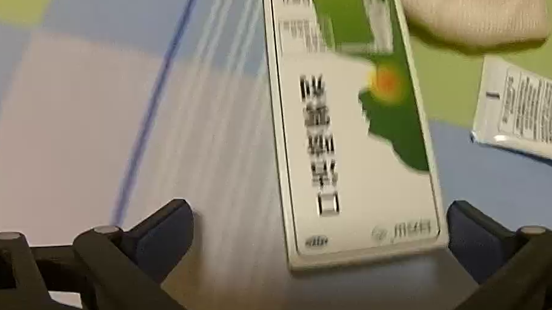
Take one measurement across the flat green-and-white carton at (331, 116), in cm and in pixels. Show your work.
Physical size: about 5.6 cm
Edge pixels: (273, 123), (421, 106)
Size in pixels = sqrt((421 - 273)^2 + (123 - 106)^2) = 149 px
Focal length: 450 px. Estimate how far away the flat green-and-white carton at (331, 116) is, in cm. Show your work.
Distance = focal length * physical size / size in pixels = 450 * 5.6 / 149 = 16.9 cm
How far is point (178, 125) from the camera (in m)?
0.184
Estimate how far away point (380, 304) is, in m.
0.167
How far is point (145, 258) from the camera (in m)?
0.108
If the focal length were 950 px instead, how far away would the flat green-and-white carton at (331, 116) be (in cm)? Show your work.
Distance = focal length * physical size / size in pixels = 950 * 5.6 / 149 = 35.7 cm
